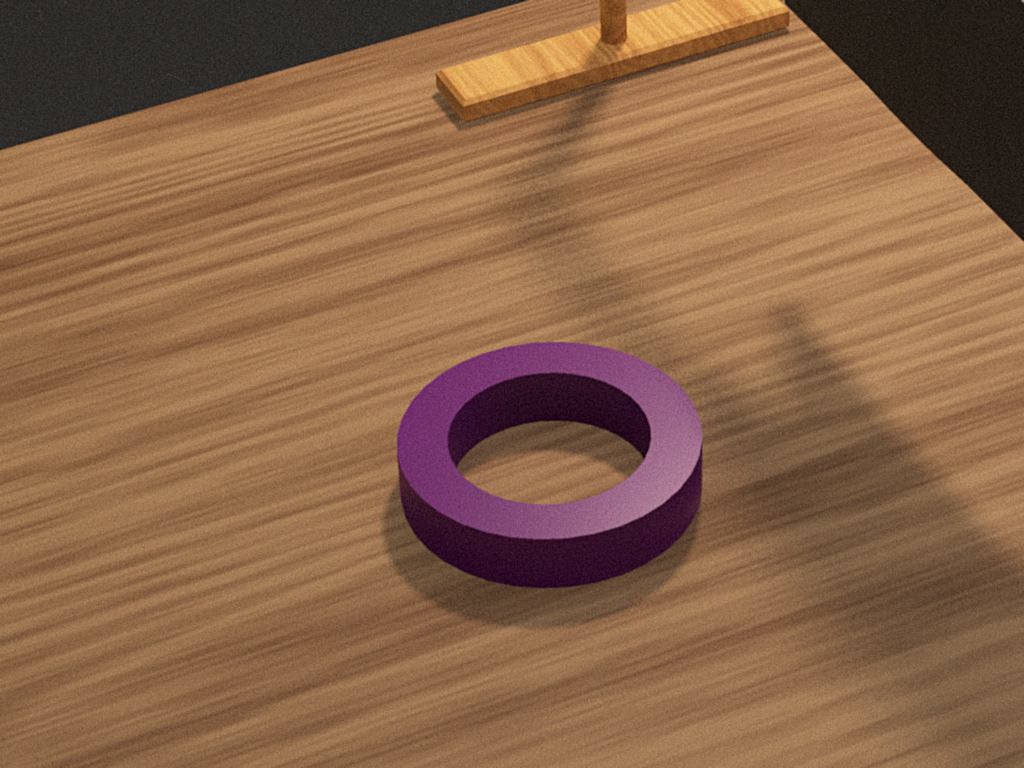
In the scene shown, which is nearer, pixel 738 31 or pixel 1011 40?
pixel 1011 40

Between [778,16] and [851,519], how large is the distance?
1.081 feet

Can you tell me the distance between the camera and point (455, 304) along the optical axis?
51.12 inches

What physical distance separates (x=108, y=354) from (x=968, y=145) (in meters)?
0.368

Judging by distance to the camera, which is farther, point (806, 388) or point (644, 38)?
point (644, 38)

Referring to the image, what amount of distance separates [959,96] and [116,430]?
0.356m

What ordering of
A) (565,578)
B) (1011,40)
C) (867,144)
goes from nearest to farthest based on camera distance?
(1011,40) < (565,578) < (867,144)

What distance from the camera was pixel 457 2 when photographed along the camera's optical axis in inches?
122.36

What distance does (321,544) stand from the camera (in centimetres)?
118.9

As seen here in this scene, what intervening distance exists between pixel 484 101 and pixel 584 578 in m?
0.302

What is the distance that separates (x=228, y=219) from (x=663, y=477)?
0.269m

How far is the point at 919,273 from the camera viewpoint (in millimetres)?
1301

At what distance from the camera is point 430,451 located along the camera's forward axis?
1.191 metres

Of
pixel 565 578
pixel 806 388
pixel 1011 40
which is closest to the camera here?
pixel 1011 40

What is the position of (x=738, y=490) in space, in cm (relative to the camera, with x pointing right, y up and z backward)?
(8.5, -4.0, -120.3)

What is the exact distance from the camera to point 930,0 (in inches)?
43.77

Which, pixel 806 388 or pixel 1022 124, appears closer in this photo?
pixel 1022 124

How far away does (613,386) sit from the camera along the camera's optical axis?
1.216 meters

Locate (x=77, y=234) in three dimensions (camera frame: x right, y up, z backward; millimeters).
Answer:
(-182, 63, -1347)

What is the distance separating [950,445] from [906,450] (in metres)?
0.017

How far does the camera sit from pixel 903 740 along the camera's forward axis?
109.9cm

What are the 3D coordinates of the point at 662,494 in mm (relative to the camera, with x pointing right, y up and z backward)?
(55, -40, -1166)

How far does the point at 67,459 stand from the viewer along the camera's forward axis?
48.56 inches
